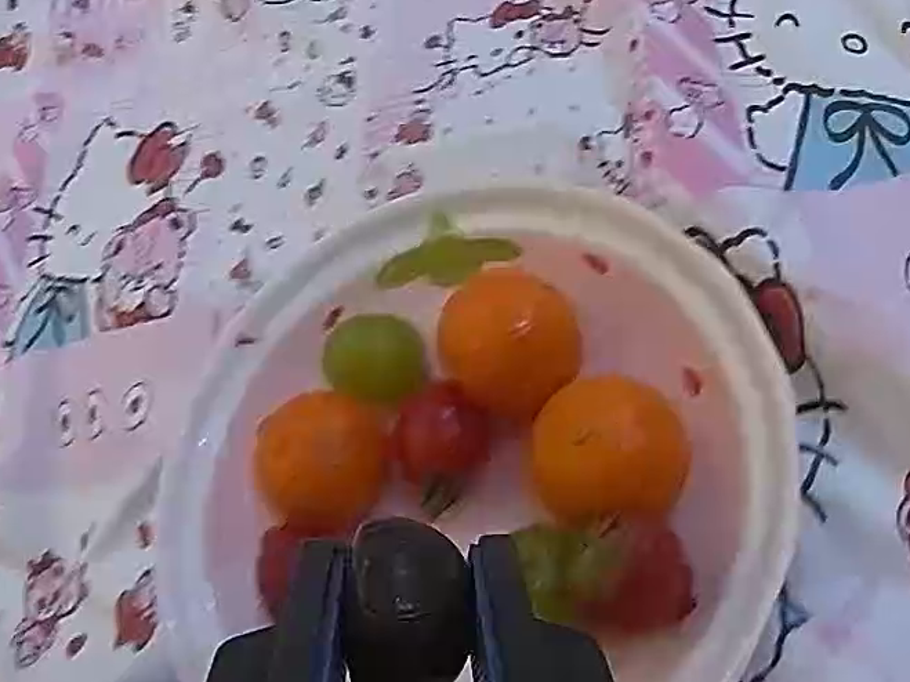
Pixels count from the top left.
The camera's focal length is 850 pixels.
Prompt: How wide is the small red tomato at <438, 442>, for grasping purposes, in centimeters? Digits only.
Response: 2.9

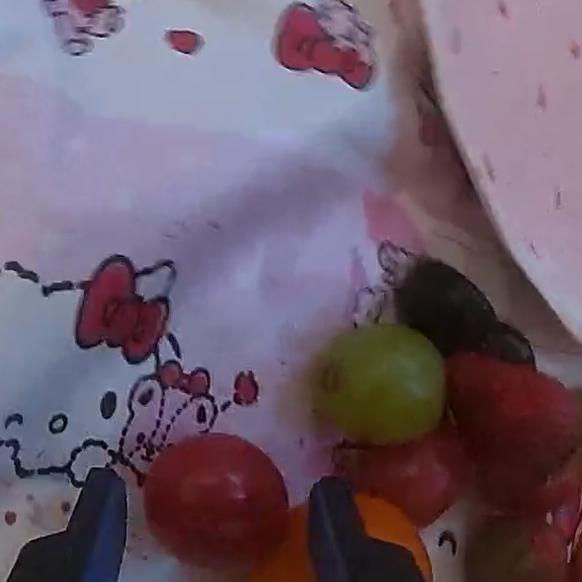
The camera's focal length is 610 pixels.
Prompt: How wide is the red tomato at <212, 495>, for grasping purposes, in centimeters? Digits only.
Response: 2.8

